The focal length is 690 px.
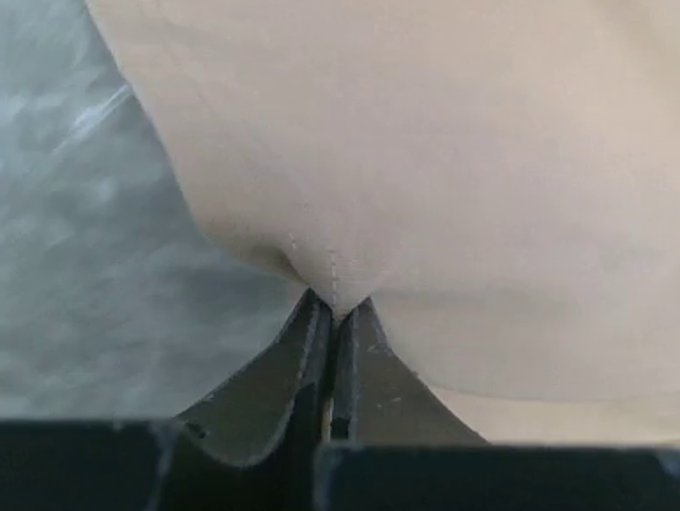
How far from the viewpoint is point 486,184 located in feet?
0.95

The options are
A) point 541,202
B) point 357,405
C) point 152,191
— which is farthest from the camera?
point 541,202

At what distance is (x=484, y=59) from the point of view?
27.5 centimetres

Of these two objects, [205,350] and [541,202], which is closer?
[205,350]

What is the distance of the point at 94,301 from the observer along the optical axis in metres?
0.26

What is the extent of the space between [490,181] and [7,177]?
0.604 feet

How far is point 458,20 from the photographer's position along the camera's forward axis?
0.878 ft

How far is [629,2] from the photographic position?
286 millimetres

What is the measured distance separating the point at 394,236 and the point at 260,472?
23.8 cm

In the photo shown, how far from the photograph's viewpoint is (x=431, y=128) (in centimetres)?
27.7

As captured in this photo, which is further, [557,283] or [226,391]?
[557,283]

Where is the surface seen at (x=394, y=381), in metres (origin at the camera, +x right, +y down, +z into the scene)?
(0.008, 0.017, 0.095)

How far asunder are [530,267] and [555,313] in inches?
1.16

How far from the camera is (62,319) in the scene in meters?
0.26

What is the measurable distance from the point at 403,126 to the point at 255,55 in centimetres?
6.5

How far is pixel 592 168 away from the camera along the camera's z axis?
0.987ft

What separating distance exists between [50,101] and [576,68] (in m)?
0.21

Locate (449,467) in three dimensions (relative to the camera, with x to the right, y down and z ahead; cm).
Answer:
(0.5, 1.0, 3.3)

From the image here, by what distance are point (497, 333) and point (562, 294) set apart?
0.04 metres

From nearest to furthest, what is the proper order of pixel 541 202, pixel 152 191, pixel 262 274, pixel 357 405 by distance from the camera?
pixel 357 405
pixel 152 191
pixel 262 274
pixel 541 202

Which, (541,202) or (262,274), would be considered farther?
(541,202)

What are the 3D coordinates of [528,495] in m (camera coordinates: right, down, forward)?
(0.009, 0.011, 0.032)

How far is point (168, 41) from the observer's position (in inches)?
9.52
